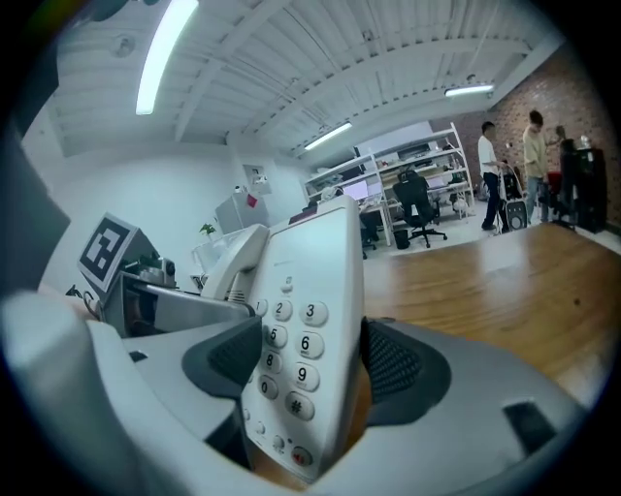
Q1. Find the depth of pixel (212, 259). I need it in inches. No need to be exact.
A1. That's 44 in.

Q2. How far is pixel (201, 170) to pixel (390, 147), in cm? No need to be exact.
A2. Best guess: 363 cm.

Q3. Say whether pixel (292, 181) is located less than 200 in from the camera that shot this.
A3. Yep

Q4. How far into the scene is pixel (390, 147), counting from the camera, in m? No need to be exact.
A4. Pixel (390, 147) sits about 2.57 m away.

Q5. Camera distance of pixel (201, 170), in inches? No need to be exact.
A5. Estimated at 71 in.

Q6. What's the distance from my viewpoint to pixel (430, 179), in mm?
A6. Around 2211 mm.

